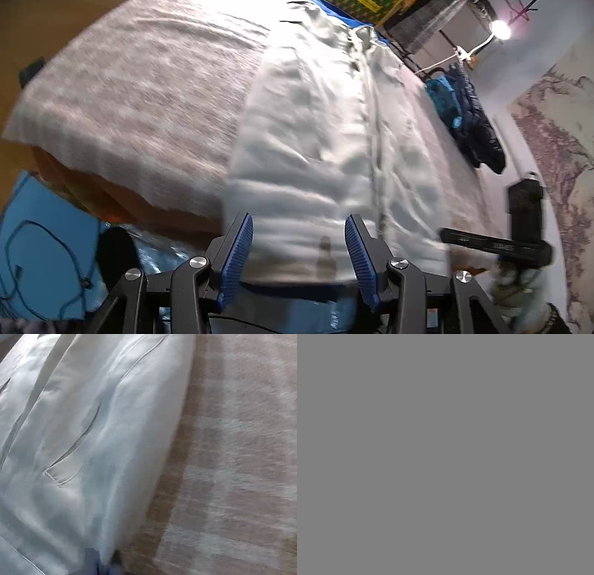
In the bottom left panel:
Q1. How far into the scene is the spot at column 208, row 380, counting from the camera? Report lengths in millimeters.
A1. 161

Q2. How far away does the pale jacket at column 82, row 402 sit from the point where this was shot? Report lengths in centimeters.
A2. 18.3

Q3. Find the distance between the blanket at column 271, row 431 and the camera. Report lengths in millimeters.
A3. 122

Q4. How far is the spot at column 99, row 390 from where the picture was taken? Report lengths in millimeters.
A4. 181

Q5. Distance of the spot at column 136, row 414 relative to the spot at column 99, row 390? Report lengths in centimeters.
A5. 7.0

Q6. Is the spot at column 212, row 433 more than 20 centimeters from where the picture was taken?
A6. no

